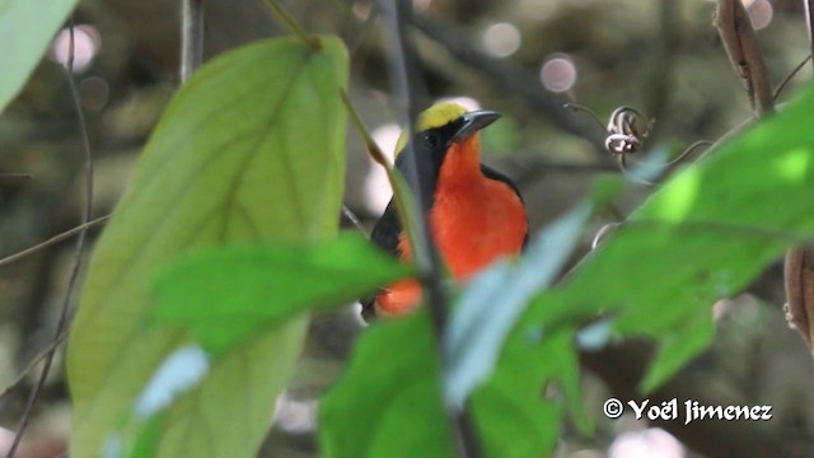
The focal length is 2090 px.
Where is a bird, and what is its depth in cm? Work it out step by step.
Pixel: (452, 204)
Endpoints: (406, 313), (480, 110)
Span in pixels = sqrt((480 - 406)**2 + (313 - 110)**2) = 216 px
Real span ~ 13.7 cm
Distance = focal length * real span / span in pixels = 2090 * 13.7 / 216 = 132.6 cm
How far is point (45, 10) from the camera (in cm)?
61.0
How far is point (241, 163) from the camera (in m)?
0.663
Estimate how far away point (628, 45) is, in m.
1.753
